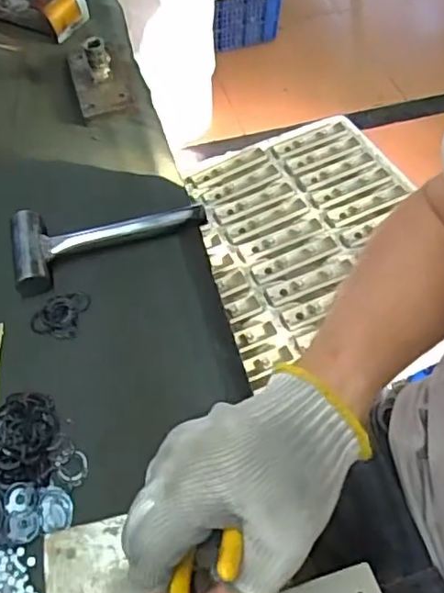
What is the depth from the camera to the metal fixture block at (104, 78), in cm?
67.1
